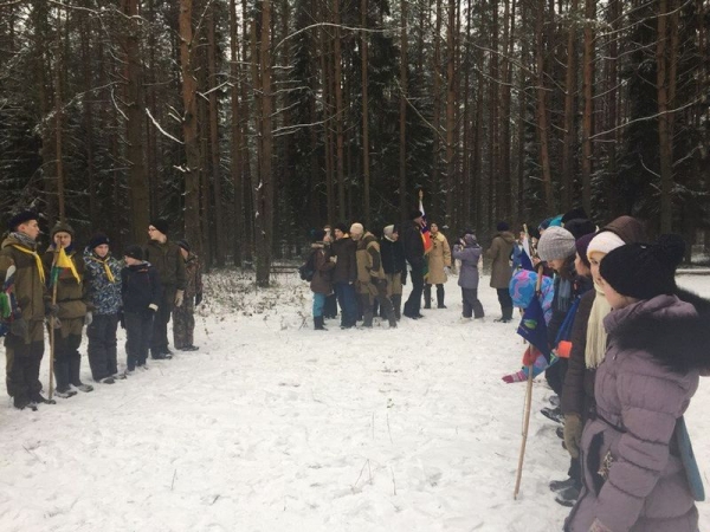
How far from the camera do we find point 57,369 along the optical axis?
664cm

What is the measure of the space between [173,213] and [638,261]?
29.9 meters

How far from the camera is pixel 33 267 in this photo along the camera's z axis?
613 centimetres

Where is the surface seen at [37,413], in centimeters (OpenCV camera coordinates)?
(-389, 181, 601)

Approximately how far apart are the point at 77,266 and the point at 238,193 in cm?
1790

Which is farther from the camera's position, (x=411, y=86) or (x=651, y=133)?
(x=411, y=86)

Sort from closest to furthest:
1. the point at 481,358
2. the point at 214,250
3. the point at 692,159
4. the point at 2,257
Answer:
the point at 2,257, the point at 481,358, the point at 692,159, the point at 214,250

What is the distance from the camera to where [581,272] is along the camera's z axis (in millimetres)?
3795

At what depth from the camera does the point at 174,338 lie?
30.4 ft

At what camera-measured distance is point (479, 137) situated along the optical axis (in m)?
30.5

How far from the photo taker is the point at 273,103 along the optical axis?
26.2 m

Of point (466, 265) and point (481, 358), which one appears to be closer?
point (481, 358)

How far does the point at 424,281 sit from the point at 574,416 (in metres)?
10.1

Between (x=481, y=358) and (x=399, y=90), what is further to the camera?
(x=399, y=90)

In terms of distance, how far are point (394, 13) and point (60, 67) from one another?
19.4 meters

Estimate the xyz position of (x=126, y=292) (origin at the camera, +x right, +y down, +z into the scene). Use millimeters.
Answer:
(-3538, 411, 7574)

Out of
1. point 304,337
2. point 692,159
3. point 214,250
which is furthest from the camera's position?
point 214,250

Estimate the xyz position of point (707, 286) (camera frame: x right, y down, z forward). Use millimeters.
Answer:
(10723, 631, 14930)

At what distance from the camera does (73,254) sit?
6.80m

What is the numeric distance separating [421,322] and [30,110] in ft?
68.2

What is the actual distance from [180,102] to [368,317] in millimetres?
18498

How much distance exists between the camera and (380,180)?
2691cm

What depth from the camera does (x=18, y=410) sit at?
6.09m
